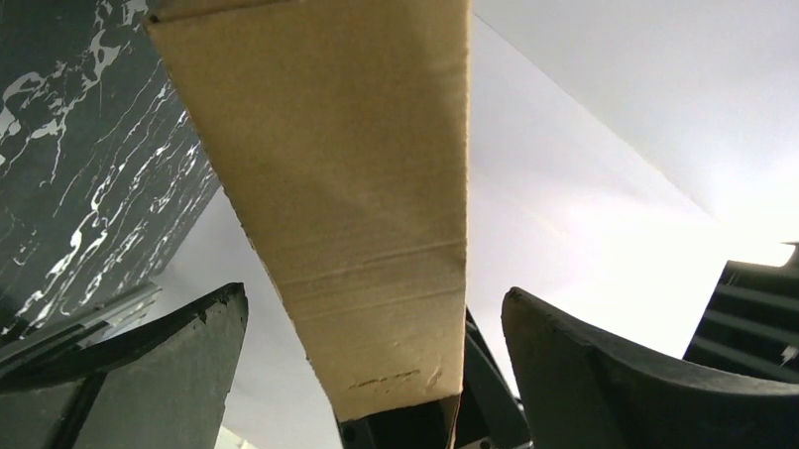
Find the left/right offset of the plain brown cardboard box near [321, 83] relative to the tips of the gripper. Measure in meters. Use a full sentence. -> Measured left/right from the fingertips, the plain brown cardboard box sits 0.009 m to the left.
